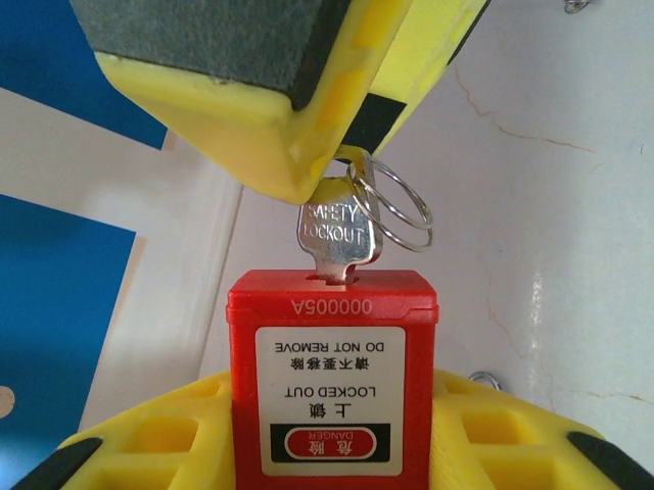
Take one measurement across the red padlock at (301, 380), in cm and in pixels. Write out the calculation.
Actual size ~ 3.6 cm
Opposite edges: (232, 380), (431, 380)
Size in the image = 431 - 232 = 199 px
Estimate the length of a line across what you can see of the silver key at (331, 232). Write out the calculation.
Actual size ~ 1.4 cm
Opposite edges: (304, 250), (362, 213)
Size in the image = sqrt((362 - 304)**2 + (250 - 213)**2) = 69 px
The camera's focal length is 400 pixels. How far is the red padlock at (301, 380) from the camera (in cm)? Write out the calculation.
Distance from the camera = focal length * actual size / size in the image = 400 * 3.6 / 199 = 7.2 cm
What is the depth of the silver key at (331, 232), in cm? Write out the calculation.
Distance from the camera = focal length * actual size / size in the image = 400 * 1.4 / 69 = 8.1 cm
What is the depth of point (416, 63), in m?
0.09
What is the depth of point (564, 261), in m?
0.21
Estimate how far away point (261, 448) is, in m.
0.07
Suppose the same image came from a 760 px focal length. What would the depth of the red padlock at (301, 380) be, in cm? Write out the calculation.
Distance from the camera = focal length * actual size / size in the image = 760 * 3.6 / 199 = 13.7 cm
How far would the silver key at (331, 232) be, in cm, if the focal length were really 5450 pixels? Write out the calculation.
Distance from the camera = focal length * actual size / size in the image = 5450 * 1.4 / 69 = 110.6 cm
